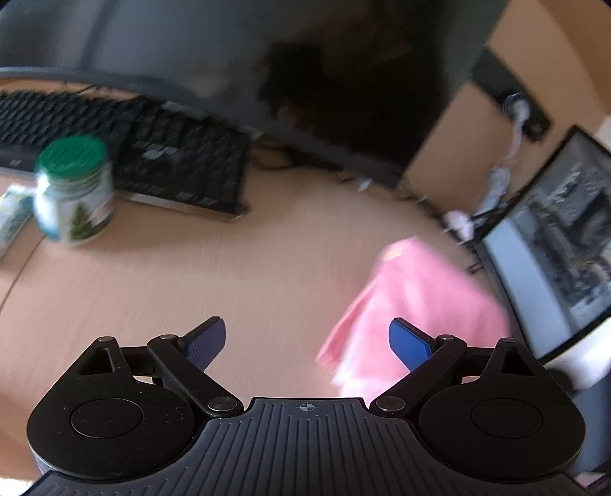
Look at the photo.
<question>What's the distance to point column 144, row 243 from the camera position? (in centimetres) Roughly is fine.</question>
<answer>24 centimetres</answer>
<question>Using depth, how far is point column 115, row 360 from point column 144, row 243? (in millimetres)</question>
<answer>204 millimetres</answer>
